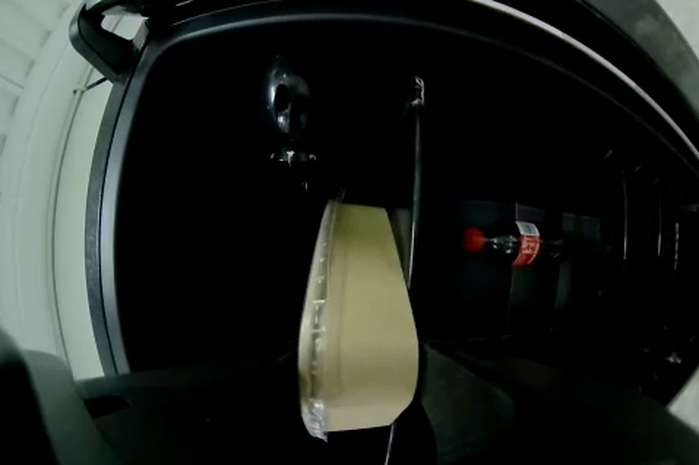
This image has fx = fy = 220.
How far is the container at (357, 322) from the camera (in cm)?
9.4
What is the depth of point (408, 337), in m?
0.088
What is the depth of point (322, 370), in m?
0.079
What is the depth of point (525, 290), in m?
0.343
